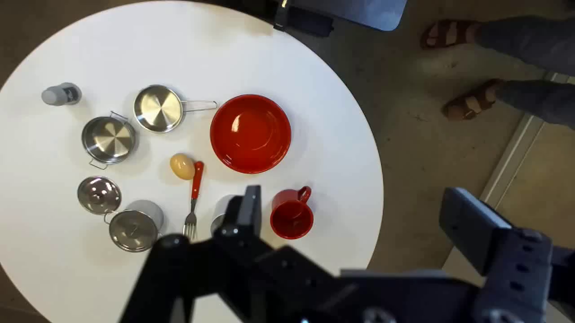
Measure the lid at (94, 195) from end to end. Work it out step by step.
Actual size ≈ 9.4 cm
Edge pixels: (77, 195), (121, 195)
Size in pixels = 121 − 77 = 44 px
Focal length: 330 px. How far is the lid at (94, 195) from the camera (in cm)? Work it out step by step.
Distance from the camera = focal length × actual size ÷ size in pixels = 330 × 9.4 ÷ 44 = 70.5 cm
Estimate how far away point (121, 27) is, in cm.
65.1
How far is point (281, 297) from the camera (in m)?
0.088
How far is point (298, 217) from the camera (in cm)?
71.5
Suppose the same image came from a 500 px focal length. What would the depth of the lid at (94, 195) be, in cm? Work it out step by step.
Distance from the camera = focal length × actual size ÷ size in pixels = 500 × 9.4 ÷ 44 = 106.8 cm
